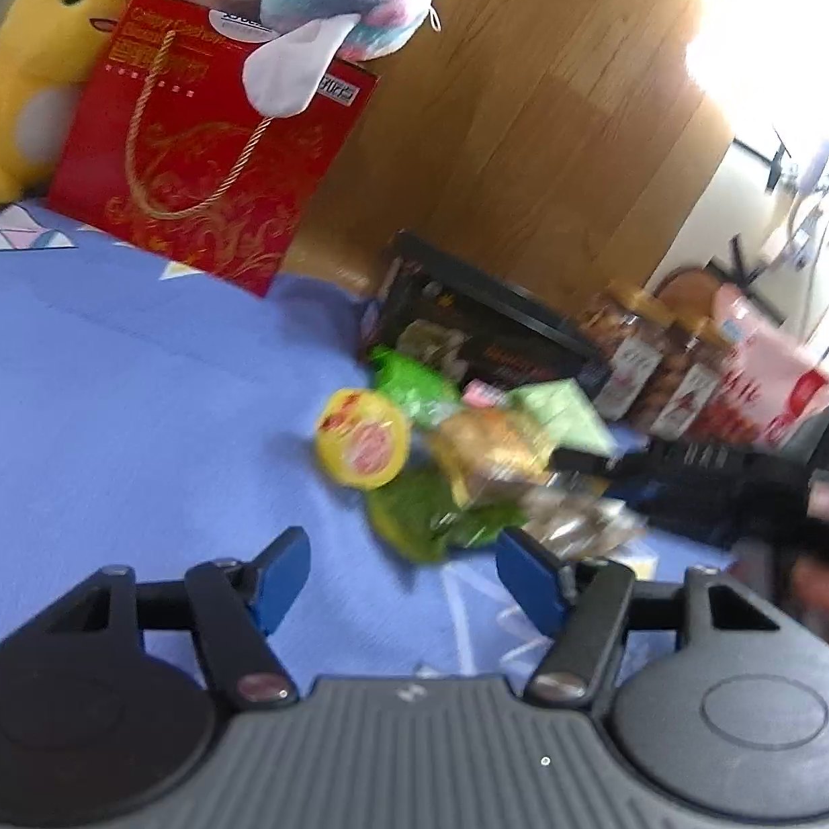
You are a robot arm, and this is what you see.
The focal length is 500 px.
[request] How far off is the yellow-lidded cup from whoever took this picture in meters? Just the number.
[reply] 0.239
[request] What does the yellow-lidded cup measure across in meters? Just the number.
[reply] 0.047
[request] Between the dark green packet @ 439,517 and the pink bag @ 768,383, how far is it in meters? Just the number.
[reply] 0.572
[request] Which sits closer to the camera, the red gift bag @ 211,161 or the pink bag @ 768,383, in this frame?
[reply] red gift bag
[request] What distance separates the red gift bag @ 211,161 from the yellow-lidded cup @ 362,447 in meters? Just the number.
[reply] 0.233
